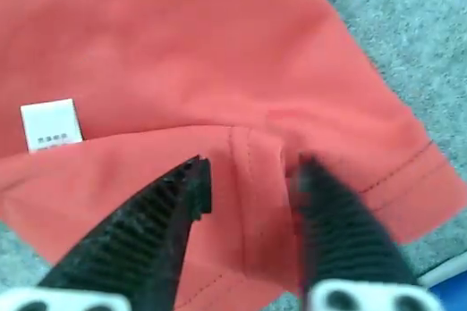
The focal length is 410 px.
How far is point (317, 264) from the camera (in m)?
0.088
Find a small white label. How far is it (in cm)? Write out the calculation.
Position in the image: (49, 122)
Opposite edges: (24, 130), (76, 118)
Apparent size = √((76 − 24)² + (130 − 118)²) = 53 px
Physical size ≈ 2.0 cm
Depth = focal length × physical size / apparent size = 410 × 2.0 / 53 = 15.5 cm
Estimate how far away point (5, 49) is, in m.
0.142
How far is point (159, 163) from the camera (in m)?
0.155
